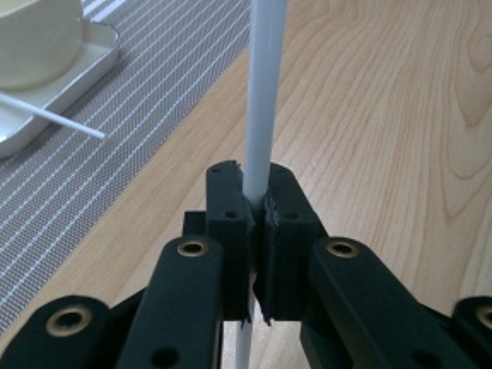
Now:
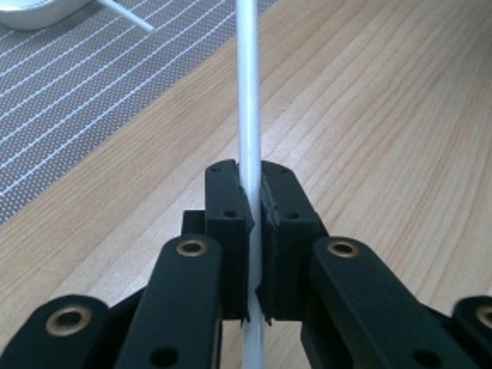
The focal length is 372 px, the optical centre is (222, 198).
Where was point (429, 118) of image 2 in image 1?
[369, 154]
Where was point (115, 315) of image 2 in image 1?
on the gripper
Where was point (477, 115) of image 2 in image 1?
[412, 140]
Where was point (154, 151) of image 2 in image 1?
[125, 242]
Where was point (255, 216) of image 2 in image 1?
moved
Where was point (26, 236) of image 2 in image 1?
hidden
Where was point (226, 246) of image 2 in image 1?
on the gripper
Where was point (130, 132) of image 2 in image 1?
[101, 229]
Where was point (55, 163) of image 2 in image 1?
[38, 273]
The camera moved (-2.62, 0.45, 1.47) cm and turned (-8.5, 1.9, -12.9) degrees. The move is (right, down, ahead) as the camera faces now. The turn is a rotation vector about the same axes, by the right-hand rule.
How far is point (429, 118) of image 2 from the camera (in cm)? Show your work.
In image 1: (369, 154)
Lens distortion: small
Without the rotation = (369, 154) rotated by (8.5, -1.9, 12.9) degrees = (370, 131)
Parallax in x = 370 - 429 = -59 px
Pixels from centre = 370 - 222 = 148 px
Depth = (focal length * move right - pixels from centre * move ahead) / parallax = (372 * (-2.62) - 148 * 1.47) / (-59) = (-974.64 - 217.56) / (-59) = -1192.2 / (-59) = 20.2 cm
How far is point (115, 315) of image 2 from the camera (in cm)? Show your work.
In image 1: it moves with the camera, so can't triangulate
Depth ≈ 6.5 cm
